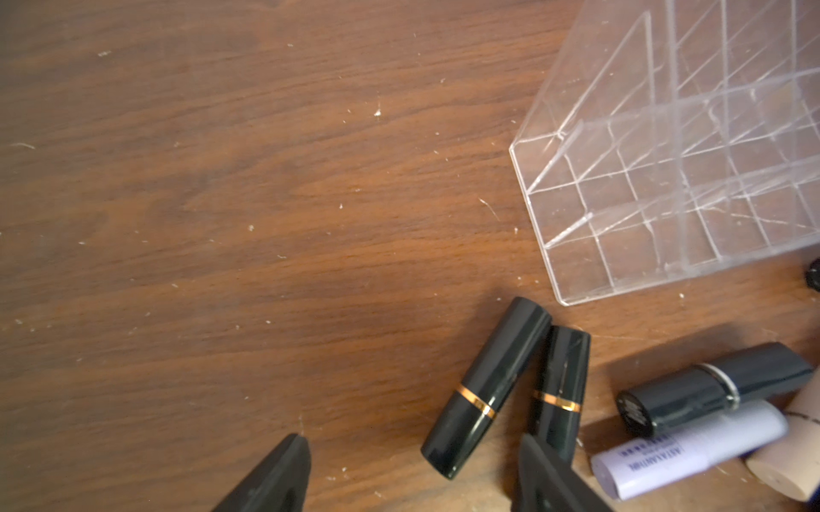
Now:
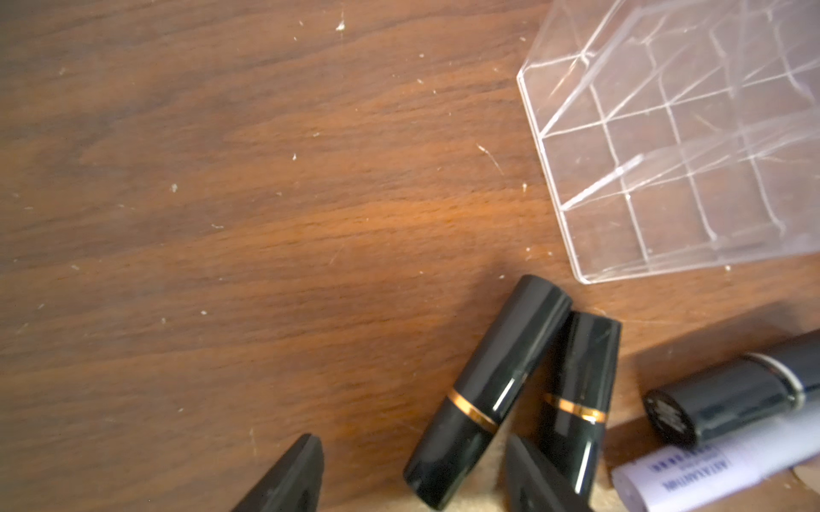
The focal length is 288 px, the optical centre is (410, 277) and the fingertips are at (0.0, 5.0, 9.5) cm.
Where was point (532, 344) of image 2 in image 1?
[521, 350]
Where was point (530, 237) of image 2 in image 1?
[521, 268]
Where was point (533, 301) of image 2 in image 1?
[521, 318]
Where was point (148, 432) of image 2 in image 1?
[221, 414]
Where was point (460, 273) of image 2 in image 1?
[466, 295]
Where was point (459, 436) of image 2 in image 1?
[463, 427]
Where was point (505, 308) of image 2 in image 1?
[500, 323]
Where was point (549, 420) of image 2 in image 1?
[536, 411]
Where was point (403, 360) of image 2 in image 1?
[420, 363]
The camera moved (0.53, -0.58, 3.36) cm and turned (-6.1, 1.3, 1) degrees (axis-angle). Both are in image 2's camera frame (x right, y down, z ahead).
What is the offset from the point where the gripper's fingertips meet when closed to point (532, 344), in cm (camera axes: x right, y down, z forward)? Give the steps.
In image 1: (521, 350)
Lens distortion: small
With the camera's turn undone = (521, 350) rotated by (6.1, -1.3, -1) degrees = (512, 316)
Disparity in y = 316 - 344 = -28 px
Pixels from centre = 316 - 277 = 39 px
Depth = (focal length × move down - pixels from centre × move ahead) / disparity = (288 × (-0.58) - 39 × 3.36) / (-28) = (-167.04 - 131.04) / (-28) = -298.08 / (-28) = 10.6 cm
Right of the camera ≈ 4.5 cm
Down from the camera ≈ 2.3 cm
Offset = (right, down, depth) - fingertips = (4.5, 2.3, 10.6) - (0.0, 5.0, 9.5) = (4.5, -2.7, 1.1) cm
Between the fingers? no
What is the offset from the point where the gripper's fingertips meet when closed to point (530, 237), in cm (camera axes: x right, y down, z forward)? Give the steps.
In image 1: (521, 268)
Lens distortion: small
With the camera's turn undone = (521, 268) rotated by (6.1, -1.3, -1) degrees = (514, 235)
Disparity in x = 514 - 530 = -16 px
Pixels from centre = 514 - 410 = 104 px
Depth = (focal length × move right - pixels from centre × move ahead) / disparity = (288 × 0.53 - 104 × 3.36) / (-16) = (152.64 - 349.44) / (-16) = -196.8 / (-16) = 12.3 cm
Right of the camera = (x - centre x) × depth / focal length = (530 - 410) × 12.3 / 288 = 5.1 cm
Down from the camera = (y - centre y) × depth / focal length = (237 - 277) × 12.3 / 288 = -1.7 cm
Offset = (right, down, depth) - fingertips = (5.1, -1.7, 12.3) - (0.0, 5.0, 9.5) = (5.1, -6.7, 2.8) cm
Between the fingers? no
